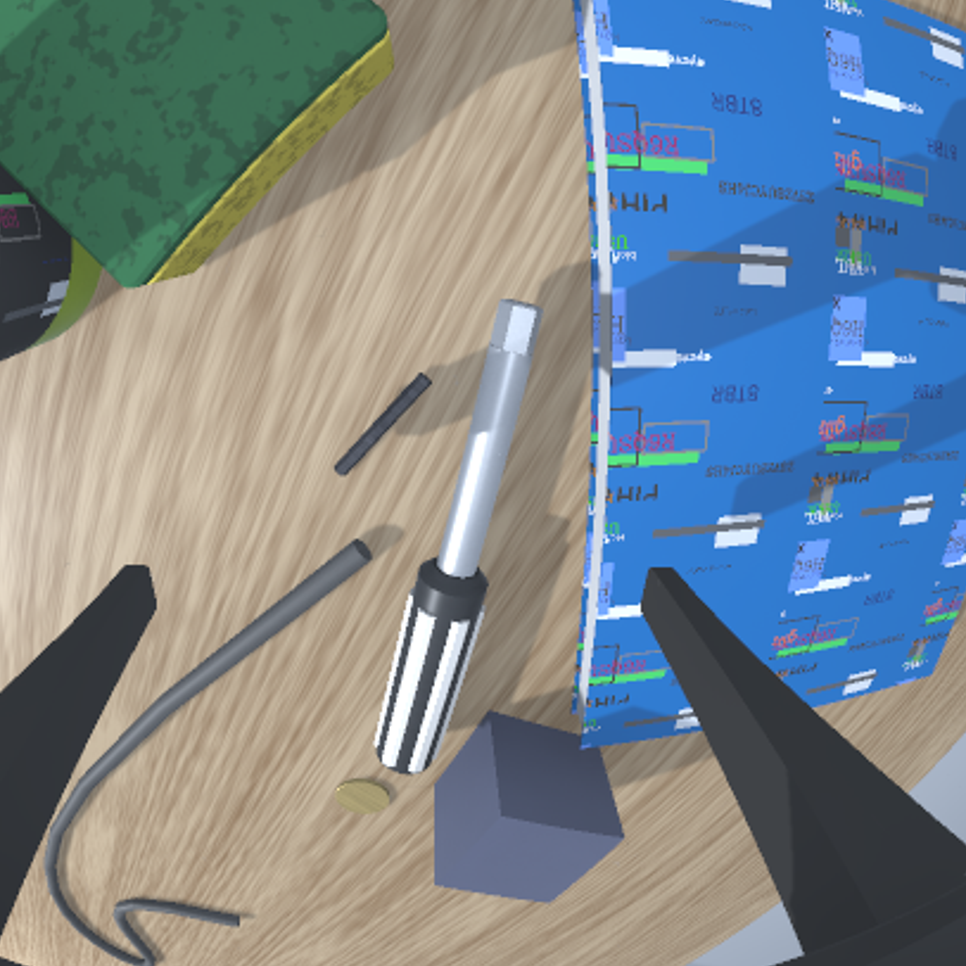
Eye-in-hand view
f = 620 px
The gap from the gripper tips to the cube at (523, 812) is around 0.077 m.
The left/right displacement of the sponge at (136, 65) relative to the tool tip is 0.045 m to the left.
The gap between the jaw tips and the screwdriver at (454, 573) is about 0.025 m.
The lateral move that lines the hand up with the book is 0.086 m to the right.
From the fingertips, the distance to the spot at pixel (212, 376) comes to 0.067 m.
